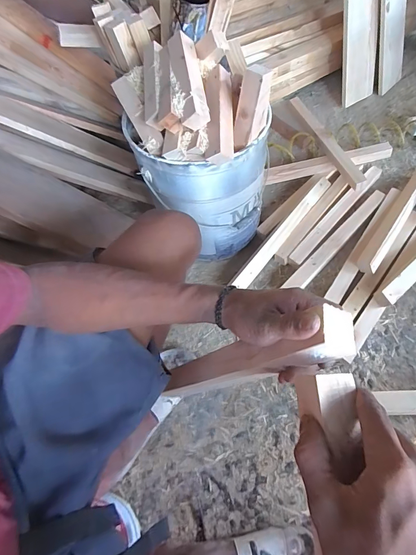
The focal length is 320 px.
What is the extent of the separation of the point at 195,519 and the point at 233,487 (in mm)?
77

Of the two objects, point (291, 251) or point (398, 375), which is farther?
point (291, 251)

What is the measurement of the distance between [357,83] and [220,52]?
2.690 ft

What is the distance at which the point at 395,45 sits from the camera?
100.7 centimetres

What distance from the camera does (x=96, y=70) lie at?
0.905 meters

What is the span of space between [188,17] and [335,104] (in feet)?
2.495

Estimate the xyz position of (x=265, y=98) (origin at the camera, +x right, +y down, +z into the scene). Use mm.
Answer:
(101, -314, 504)

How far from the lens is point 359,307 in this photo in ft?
2.374

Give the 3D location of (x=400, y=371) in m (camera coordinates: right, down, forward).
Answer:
(0.412, 0.191, 0.687)

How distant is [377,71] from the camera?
105.7 cm

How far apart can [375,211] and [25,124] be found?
962 mm

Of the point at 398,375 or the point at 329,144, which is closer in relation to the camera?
the point at 398,375

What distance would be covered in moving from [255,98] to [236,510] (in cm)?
70.1

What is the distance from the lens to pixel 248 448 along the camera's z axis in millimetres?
675

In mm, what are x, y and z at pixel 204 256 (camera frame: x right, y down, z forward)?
(-3, -63, 842)

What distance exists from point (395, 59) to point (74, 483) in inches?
60.03

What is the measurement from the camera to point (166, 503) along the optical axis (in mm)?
665

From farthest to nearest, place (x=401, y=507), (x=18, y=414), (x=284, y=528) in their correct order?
(x=284, y=528) > (x=18, y=414) > (x=401, y=507)

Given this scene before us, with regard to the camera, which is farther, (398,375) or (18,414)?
(398,375)

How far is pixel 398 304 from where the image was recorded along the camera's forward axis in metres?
0.745

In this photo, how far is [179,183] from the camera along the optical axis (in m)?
0.595

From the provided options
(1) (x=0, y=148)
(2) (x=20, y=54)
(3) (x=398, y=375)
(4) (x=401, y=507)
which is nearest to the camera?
(4) (x=401, y=507)

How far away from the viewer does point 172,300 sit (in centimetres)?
37.2
